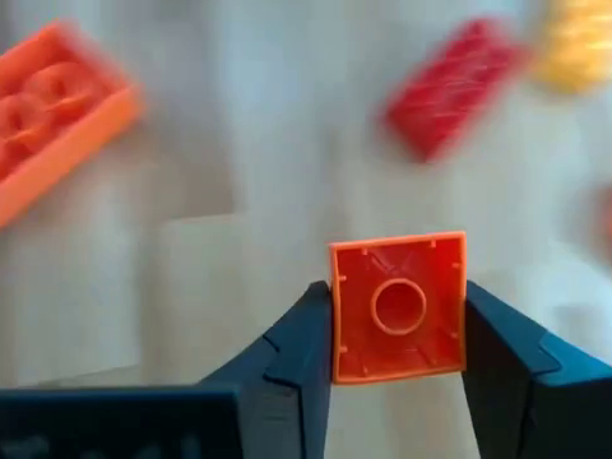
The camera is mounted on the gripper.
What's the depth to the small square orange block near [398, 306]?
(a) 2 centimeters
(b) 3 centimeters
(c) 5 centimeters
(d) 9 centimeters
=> (d)
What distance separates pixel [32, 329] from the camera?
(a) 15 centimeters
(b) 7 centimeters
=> (a)
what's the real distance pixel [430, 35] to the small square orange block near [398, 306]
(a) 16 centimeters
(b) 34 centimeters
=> (a)
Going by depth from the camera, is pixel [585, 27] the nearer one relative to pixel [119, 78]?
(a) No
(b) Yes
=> (a)
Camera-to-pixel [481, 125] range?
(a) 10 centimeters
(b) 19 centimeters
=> (b)
